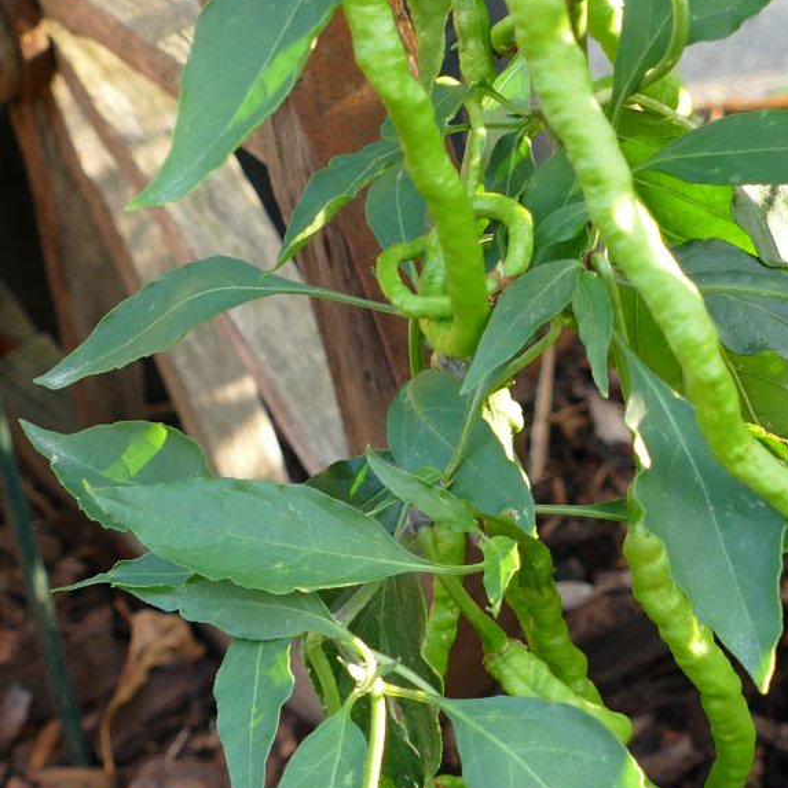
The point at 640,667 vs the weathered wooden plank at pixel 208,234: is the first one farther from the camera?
yes
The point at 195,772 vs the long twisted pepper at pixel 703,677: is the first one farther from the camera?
yes
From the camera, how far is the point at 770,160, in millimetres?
about 714 millimetres
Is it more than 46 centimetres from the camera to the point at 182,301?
yes
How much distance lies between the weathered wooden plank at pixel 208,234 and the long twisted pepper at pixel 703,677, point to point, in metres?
about 0.429 metres
